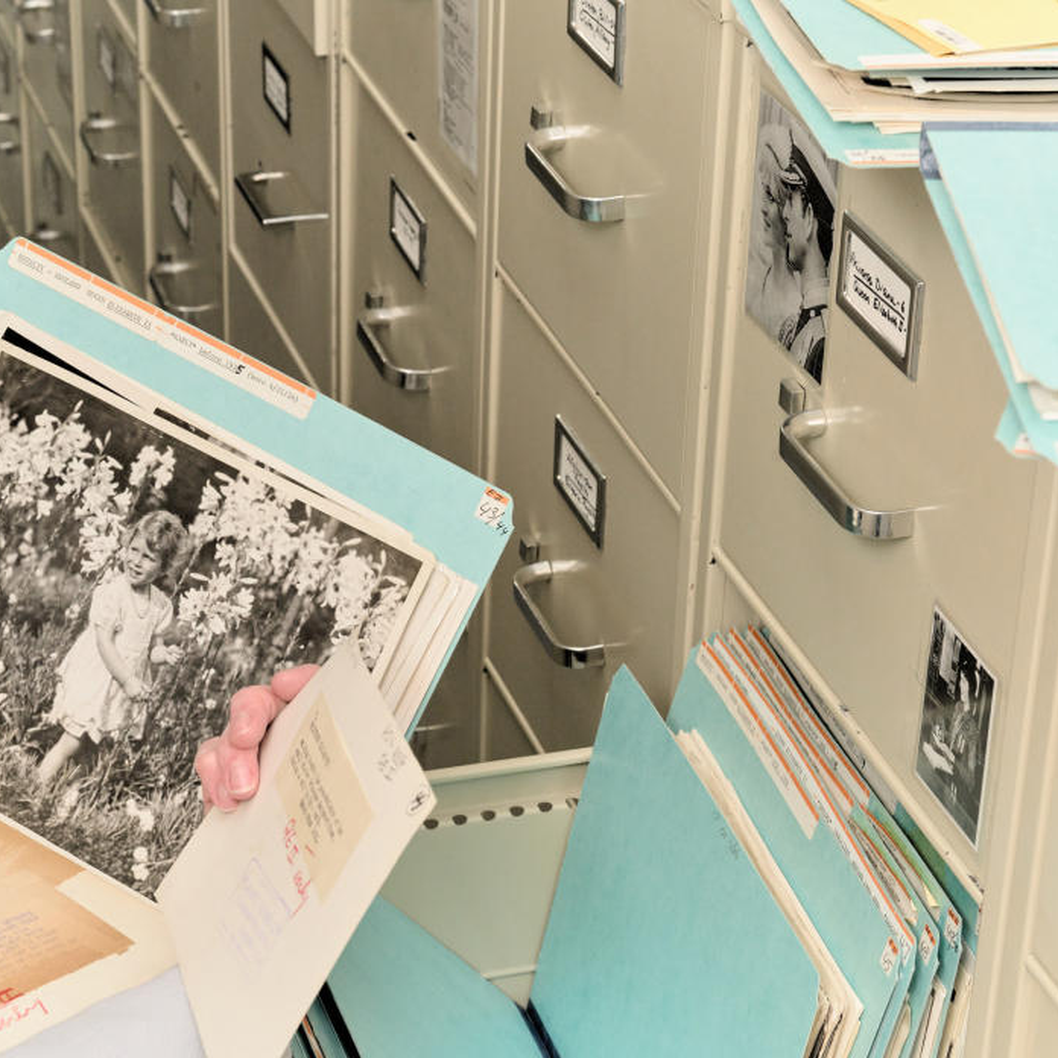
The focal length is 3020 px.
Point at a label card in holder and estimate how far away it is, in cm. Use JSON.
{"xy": [880, 295], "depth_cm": 137.7}
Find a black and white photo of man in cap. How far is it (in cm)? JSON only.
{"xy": [789, 237], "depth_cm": 146.9}
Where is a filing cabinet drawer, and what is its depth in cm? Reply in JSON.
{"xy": [880, 473], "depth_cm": 140.5}
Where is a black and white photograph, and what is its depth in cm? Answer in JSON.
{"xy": [113, 610], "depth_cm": 154.8}
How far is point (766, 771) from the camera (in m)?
1.517
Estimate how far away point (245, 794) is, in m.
1.454
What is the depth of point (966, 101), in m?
1.259
